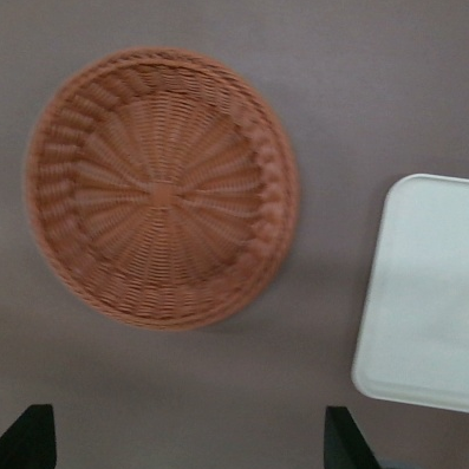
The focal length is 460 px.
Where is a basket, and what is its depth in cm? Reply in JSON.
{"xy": [162, 177], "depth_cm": 51.5}
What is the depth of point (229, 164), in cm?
50.2
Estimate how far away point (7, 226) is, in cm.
56.4
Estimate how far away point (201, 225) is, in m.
0.521
